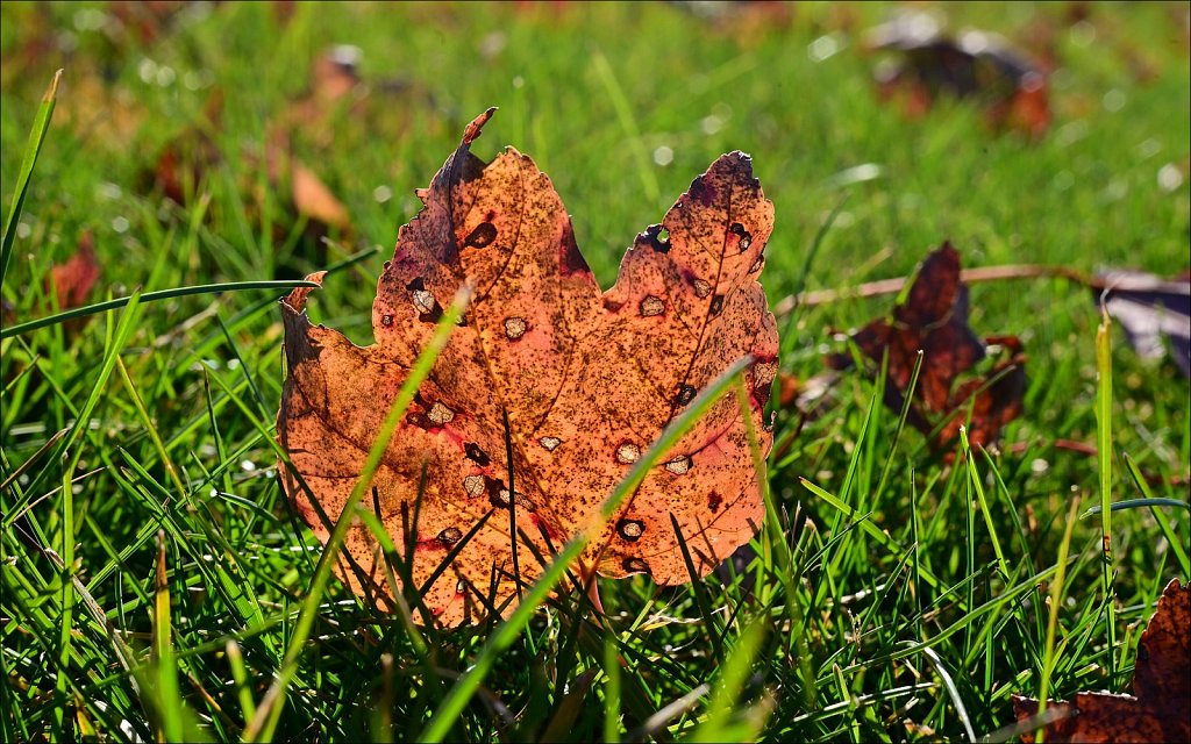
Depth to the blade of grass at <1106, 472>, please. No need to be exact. 23 centimeters from the camera.
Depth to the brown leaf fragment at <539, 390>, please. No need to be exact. 24 centimeters from the camera.
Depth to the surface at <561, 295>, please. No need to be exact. 23 centimeters from the camera.
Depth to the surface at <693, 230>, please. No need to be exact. 23 centimeters from the camera.
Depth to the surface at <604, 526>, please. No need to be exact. 24 centimeters from the camera.
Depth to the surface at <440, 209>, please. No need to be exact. 23 centimeters from the camera.
